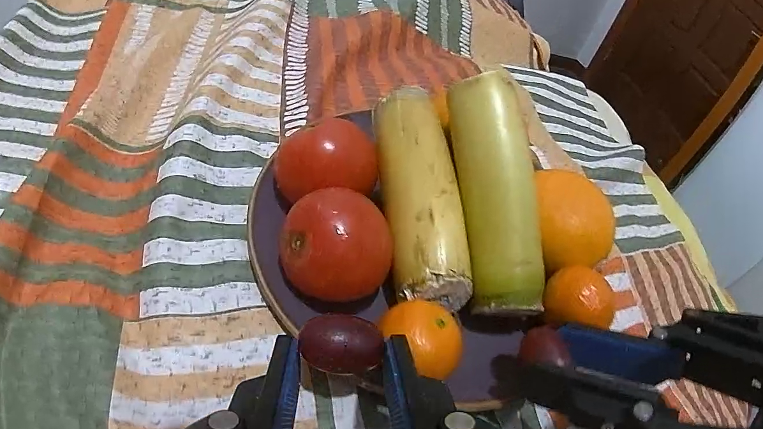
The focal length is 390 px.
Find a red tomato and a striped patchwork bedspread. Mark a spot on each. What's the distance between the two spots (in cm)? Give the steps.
Red tomato: pixel (334, 240), depth ≈ 14.9 cm
Striped patchwork bedspread: pixel (47, 283), depth ≈ 14.7 cm
Offset in the image plane ≈ 13.9 cm
Depth offset = 14.9 − 14.7 = 0.2 cm
Total distance = √(offset in the image plane² + depth offset²) = √(13.9² + 0.2²) = 13.9 cm
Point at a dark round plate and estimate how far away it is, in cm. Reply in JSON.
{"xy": [476, 382], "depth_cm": 15.2}
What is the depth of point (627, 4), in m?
1.349
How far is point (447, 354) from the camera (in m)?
0.137
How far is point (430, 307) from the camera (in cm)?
14.4
